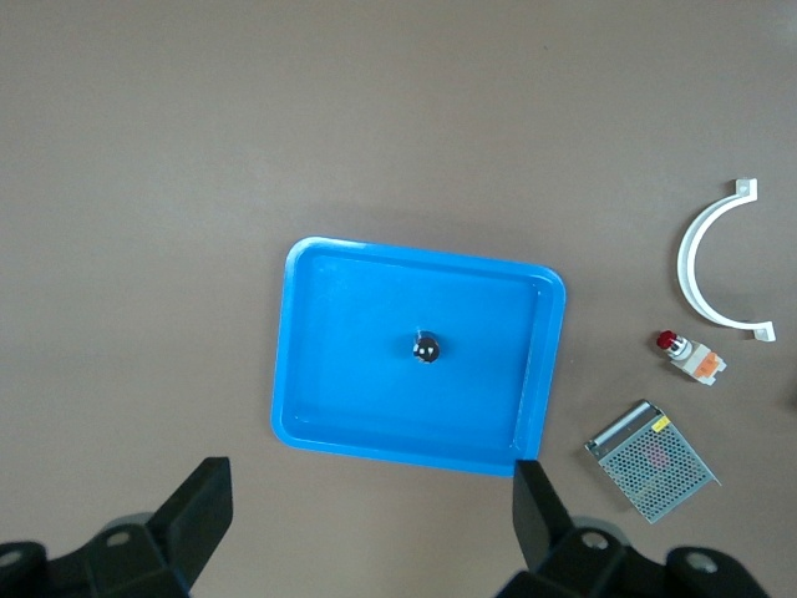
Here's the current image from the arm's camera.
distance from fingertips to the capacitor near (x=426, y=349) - 0.393 meters
